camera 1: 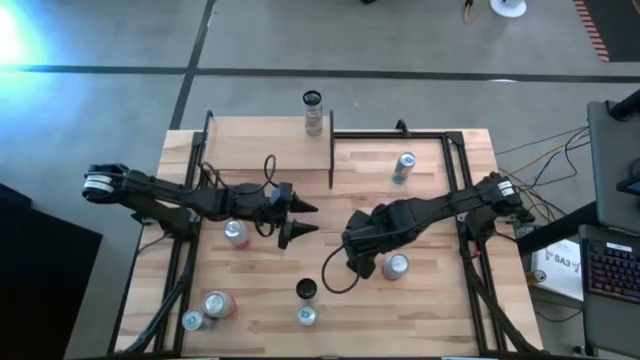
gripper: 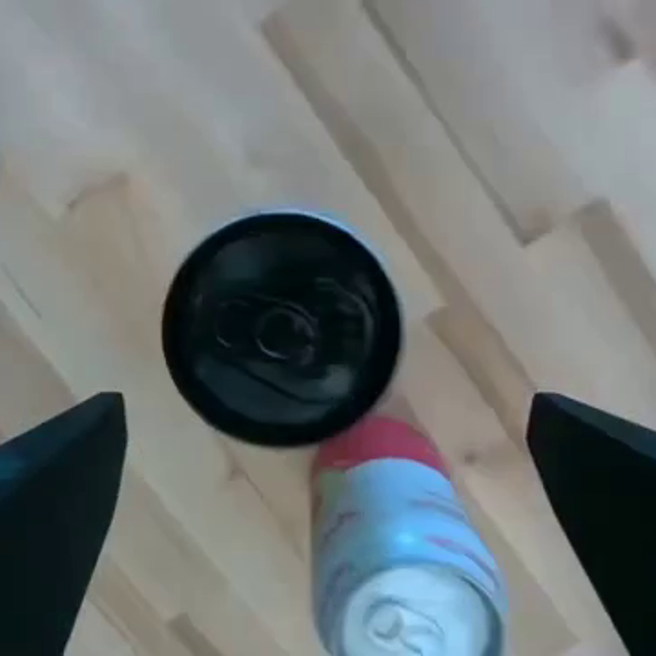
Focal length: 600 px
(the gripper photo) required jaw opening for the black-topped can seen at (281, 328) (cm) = 5.4
